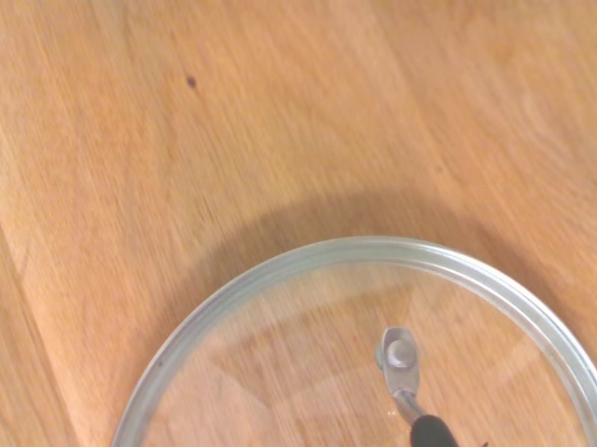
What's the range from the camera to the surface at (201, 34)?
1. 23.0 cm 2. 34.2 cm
1. 23.0 cm
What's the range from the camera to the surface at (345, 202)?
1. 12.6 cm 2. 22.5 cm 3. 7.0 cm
2. 22.5 cm
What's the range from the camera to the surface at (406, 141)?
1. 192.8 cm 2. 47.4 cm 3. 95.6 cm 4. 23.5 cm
4. 23.5 cm
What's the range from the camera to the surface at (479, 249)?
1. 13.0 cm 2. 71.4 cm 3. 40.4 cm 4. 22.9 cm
4. 22.9 cm
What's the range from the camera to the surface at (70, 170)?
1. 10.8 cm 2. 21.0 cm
2. 21.0 cm
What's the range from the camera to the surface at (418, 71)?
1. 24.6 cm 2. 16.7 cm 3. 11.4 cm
1. 24.6 cm
